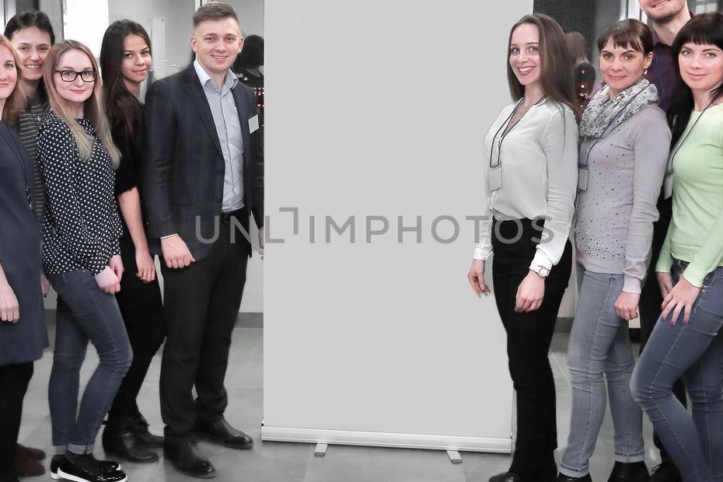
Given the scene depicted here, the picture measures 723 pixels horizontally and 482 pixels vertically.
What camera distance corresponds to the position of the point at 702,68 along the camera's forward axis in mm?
2384

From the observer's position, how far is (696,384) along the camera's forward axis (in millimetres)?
2645

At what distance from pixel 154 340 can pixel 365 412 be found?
2.75 ft

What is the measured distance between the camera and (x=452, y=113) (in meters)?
3.12

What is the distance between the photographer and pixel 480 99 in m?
3.10

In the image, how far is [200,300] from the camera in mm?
3167

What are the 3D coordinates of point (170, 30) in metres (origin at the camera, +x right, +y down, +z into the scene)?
(-1.22, -1.35, 5.61)

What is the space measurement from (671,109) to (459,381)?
4.10 ft

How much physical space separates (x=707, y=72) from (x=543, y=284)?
769mm

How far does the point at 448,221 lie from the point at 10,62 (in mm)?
1547

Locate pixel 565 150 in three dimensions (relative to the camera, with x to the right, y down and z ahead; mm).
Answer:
(606, -269, 2586)

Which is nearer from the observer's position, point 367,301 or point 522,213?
point 522,213

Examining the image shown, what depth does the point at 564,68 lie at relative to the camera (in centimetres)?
265

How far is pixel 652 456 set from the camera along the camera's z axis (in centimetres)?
334

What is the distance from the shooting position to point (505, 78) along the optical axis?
122 inches

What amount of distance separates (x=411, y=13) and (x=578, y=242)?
1024 millimetres

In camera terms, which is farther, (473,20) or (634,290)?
(473,20)

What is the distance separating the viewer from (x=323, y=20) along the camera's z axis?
3.13 meters

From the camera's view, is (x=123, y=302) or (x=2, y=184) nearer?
(x=2, y=184)

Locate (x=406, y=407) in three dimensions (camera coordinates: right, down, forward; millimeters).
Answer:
(173, 632, 3330)

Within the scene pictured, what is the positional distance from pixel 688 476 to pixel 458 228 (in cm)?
113
